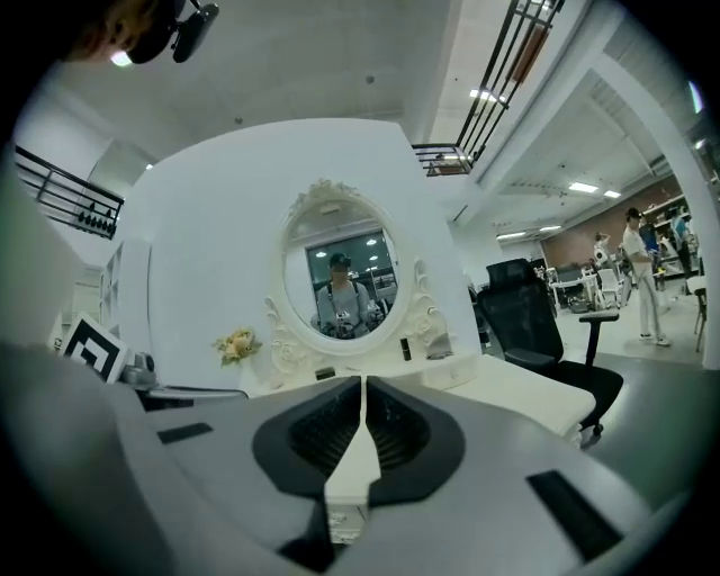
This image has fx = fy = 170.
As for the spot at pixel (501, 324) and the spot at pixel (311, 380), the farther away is the spot at pixel (501, 324).
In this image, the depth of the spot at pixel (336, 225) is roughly 26.3 inches.
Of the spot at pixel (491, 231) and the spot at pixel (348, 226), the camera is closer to the spot at pixel (348, 226).
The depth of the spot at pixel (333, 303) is 25.3 inches.
